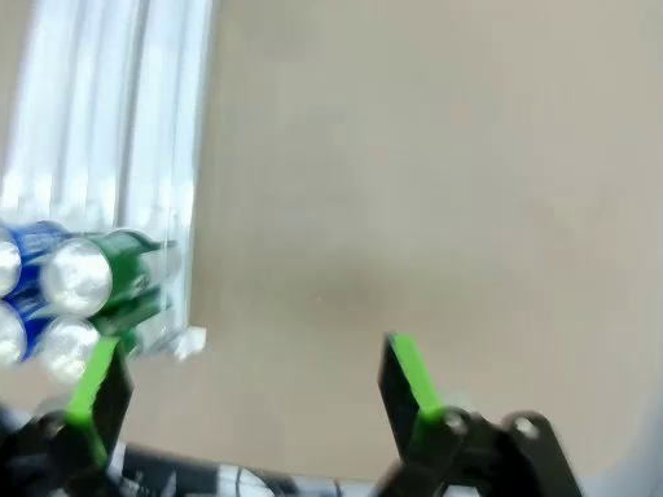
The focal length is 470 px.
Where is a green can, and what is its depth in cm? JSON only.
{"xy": [99, 271], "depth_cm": 28.6}
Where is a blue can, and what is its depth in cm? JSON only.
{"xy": [9, 254], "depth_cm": 30.1}
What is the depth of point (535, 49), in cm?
36.5
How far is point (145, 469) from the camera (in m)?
0.576
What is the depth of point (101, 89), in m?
0.435
